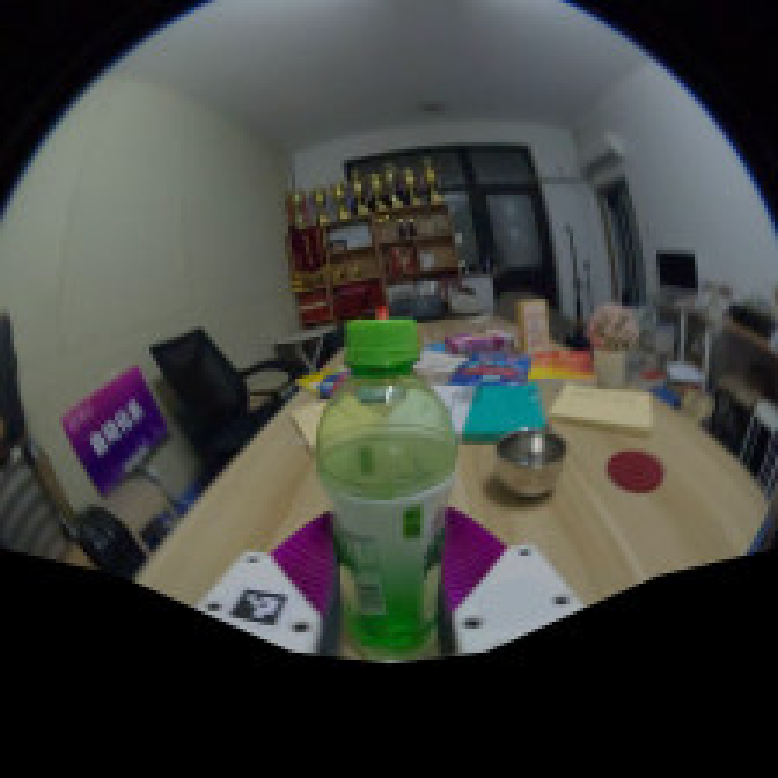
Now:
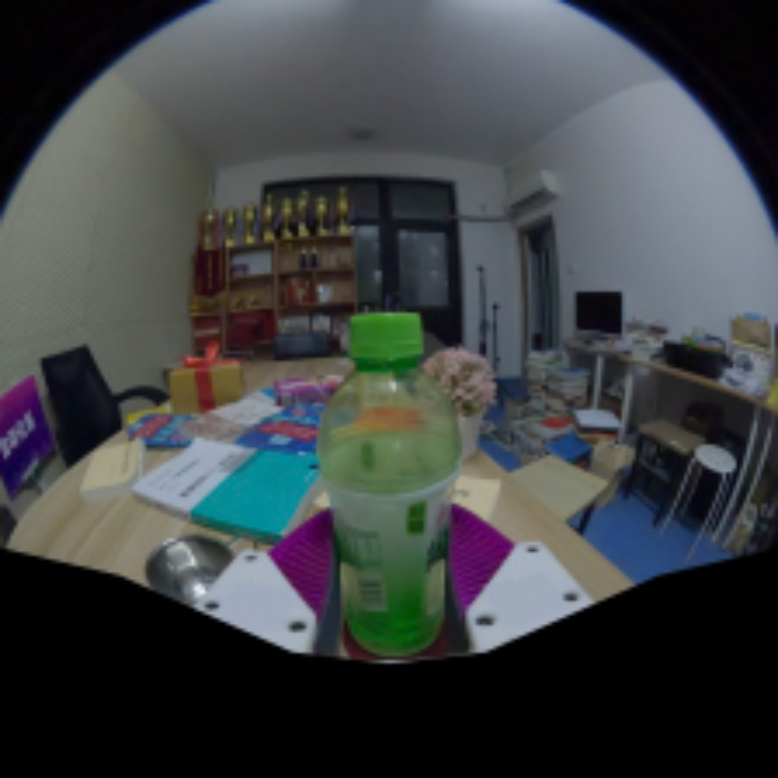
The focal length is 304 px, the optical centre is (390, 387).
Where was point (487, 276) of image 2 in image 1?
[575, 235]
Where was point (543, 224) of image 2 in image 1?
[617, 183]
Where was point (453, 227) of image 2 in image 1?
[536, 189]
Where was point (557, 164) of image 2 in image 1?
[619, 125]
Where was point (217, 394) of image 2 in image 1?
hidden
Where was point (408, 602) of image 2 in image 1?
on the gripper
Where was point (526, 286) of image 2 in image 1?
[610, 243]
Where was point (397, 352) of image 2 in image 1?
moved
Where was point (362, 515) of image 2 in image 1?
moved
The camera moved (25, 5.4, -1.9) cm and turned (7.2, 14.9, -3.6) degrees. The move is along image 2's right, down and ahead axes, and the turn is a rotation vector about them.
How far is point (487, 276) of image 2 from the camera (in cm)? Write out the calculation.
Match in image 1: (575, 235)
Lens distortion: too large to triangulate
Depth ≈ 325.5 cm
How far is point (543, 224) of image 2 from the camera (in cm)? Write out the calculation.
Match in image 1: (617, 183)
Lens distortion: too large to triangulate
Depth ≈ 261.1 cm
